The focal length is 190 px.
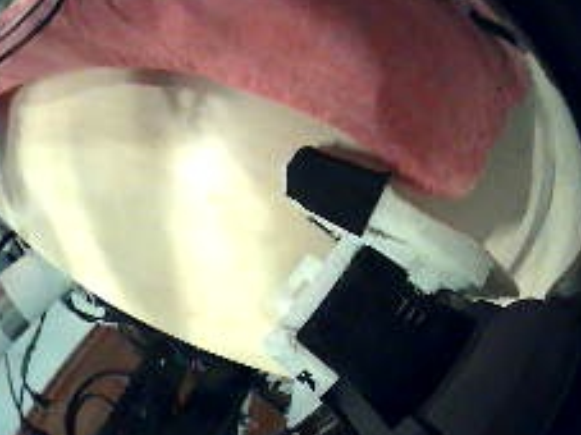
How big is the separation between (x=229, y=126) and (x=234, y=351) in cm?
15.1

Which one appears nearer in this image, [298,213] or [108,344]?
[298,213]

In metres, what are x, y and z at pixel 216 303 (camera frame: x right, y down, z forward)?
(-0.043, 0.051, 0.101)

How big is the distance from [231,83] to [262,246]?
64 millimetres

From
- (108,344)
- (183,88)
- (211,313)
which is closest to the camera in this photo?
(183,88)

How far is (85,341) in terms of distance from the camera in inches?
26.08

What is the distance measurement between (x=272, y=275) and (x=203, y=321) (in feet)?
0.229

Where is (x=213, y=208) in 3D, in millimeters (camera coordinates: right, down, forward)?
(-32, -4, 76)

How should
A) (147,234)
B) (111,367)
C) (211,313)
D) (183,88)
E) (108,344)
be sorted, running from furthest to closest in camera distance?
(108,344) > (111,367) > (211,313) > (147,234) > (183,88)

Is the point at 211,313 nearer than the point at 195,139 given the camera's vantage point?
No

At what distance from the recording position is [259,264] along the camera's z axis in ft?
0.282

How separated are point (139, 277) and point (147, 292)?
0.049 feet

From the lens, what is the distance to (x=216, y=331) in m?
0.113

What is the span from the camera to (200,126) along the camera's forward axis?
63 millimetres

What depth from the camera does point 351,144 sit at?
0.209 ft

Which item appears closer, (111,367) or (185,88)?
(185,88)

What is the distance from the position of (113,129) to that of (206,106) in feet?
0.164

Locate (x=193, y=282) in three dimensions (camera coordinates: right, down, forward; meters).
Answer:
(-0.054, 0.037, 0.095)

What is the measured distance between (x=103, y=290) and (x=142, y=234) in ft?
0.362

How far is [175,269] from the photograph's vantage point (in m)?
0.093

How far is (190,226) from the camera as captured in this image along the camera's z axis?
0.264ft

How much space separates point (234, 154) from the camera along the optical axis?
0.220 feet

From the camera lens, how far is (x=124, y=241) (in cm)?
8.8
